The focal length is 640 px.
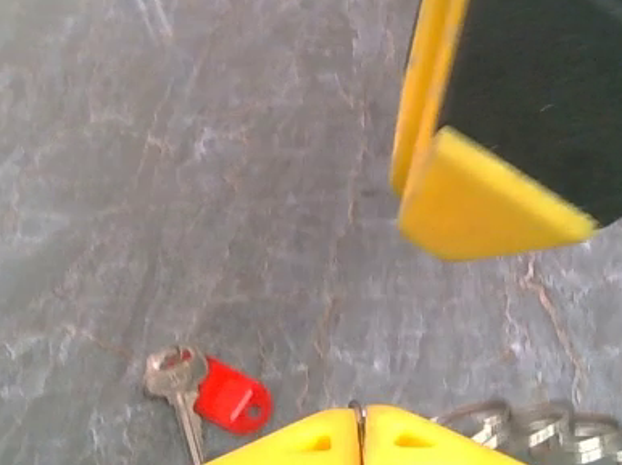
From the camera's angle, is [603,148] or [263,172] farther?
[263,172]

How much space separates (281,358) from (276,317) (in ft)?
0.066

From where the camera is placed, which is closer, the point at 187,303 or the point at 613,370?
the point at 613,370

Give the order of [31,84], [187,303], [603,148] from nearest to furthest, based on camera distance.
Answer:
1. [603,148]
2. [187,303]
3. [31,84]

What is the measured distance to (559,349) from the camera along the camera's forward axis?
26.4 centimetres

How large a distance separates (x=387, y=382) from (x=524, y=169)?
0.172 m

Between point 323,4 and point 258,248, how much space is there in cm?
22.5

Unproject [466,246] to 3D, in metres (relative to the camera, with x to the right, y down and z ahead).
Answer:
(0.032, 0.003, 0.128)

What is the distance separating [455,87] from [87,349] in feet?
0.759

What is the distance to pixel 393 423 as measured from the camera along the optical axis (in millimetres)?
84

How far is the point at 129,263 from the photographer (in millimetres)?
313

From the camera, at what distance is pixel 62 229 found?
330 mm

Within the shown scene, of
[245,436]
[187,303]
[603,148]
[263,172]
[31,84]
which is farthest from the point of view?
[31,84]

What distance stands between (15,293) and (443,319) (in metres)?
0.199

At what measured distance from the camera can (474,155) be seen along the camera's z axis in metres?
0.105

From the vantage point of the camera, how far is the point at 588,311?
274 millimetres

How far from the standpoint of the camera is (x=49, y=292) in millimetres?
306

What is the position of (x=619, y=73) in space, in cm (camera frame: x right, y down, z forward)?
(4.9, -2.5, 9.6)

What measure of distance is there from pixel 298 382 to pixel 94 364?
0.291 feet

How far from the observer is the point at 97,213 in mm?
336

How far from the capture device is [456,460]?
0.244 ft

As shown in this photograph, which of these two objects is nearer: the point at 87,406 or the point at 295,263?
the point at 87,406

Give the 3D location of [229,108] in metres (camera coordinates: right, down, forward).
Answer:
(-0.048, -0.075, 0.382)
